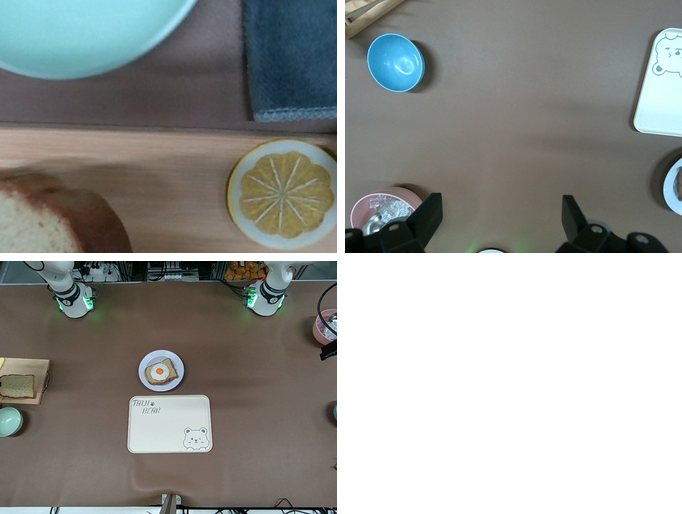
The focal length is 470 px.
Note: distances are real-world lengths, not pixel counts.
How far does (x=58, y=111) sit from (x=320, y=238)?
0.15 metres

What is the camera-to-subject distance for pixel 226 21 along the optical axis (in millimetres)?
236

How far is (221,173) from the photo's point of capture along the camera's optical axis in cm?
23.9

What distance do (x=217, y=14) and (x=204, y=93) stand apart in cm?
3.8

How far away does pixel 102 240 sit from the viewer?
145 millimetres

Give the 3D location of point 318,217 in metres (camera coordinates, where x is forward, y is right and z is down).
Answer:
(0.237, 0.076, 0.047)

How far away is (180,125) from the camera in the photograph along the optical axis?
0.25 meters

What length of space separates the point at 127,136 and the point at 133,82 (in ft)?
0.09

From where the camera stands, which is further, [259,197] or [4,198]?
[259,197]

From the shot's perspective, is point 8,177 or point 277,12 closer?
point 8,177

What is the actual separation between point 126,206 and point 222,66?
0.09 meters

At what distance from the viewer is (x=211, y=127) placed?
24.7 cm

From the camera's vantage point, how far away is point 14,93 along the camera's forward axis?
25.0 centimetres

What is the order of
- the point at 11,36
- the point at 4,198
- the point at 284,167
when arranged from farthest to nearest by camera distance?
the point at 284,167, the point at 11,36, the point at 4,198

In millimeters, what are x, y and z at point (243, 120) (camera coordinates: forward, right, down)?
(244, 38, -2)

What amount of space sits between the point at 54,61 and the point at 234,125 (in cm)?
9.8

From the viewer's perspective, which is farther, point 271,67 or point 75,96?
point 75,96

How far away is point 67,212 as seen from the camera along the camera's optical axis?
14.6cm

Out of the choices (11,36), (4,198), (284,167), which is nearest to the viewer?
(4,198)

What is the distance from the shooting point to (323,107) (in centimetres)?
23.4

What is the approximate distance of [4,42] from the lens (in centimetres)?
20.5

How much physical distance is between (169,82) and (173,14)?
60mm

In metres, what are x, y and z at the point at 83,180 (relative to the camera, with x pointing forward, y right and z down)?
(0.246, -0.046, 0.029)
